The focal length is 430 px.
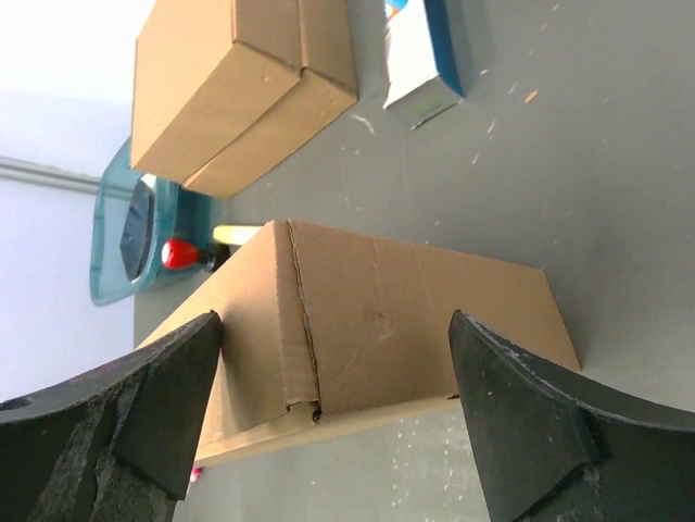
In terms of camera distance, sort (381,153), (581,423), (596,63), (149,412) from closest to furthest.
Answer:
(581,423)
(149,412)
(596,63)
(381,153)

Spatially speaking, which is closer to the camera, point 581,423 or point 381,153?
point 581,423

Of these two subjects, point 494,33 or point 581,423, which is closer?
point 581,423

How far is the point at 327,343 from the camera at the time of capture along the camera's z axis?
12.4 cm

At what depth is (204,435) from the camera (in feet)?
0.49

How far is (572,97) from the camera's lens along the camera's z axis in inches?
9.76

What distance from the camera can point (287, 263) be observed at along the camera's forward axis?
4.98 inches

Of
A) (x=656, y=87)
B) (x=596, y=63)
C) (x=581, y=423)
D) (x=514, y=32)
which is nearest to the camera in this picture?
(x=581, y=423)

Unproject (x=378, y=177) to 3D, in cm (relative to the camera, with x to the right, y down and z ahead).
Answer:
(2.6, -7.4, 36.3)

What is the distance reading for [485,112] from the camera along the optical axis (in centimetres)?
29.1

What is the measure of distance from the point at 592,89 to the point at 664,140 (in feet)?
0.17

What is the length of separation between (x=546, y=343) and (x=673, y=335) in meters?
0.06

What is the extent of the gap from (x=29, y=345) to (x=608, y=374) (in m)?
0.88

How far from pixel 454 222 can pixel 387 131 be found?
11.1 cm

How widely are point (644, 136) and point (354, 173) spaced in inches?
8.83

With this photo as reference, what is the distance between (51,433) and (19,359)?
0.87 metres

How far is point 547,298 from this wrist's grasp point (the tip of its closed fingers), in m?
0.15

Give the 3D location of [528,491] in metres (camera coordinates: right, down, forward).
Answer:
(0.039, 0.048, 0.090)

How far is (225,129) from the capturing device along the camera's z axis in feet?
1.37

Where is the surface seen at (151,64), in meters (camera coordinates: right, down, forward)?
(-0.219, -0.223, 0.470)

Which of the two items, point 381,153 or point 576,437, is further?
point 381,153

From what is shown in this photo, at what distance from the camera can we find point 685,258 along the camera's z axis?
202 millimetres

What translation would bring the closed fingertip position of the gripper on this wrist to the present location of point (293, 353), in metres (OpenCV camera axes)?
(-0.011, 0.004, -0.033)

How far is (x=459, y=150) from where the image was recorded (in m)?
0.30

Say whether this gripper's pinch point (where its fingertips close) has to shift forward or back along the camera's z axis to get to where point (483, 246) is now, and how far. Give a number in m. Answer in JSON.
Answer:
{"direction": "forward", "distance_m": 0.134}

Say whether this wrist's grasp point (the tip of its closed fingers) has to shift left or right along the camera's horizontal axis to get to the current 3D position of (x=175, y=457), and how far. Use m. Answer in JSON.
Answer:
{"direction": "left", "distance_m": 0.040}

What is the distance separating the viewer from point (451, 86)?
29.3 centimetres
